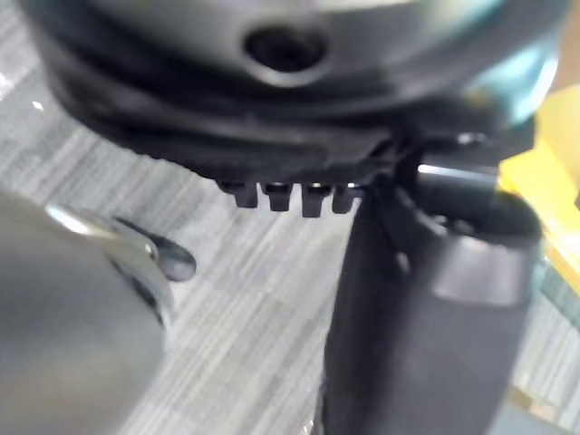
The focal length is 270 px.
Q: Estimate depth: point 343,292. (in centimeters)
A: ~7.3 centimeters
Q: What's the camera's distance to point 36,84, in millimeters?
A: ~469 millimeters
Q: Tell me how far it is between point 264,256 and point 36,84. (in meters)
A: ~0.521 meters
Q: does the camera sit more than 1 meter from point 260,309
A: no
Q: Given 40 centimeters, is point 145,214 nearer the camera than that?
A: no
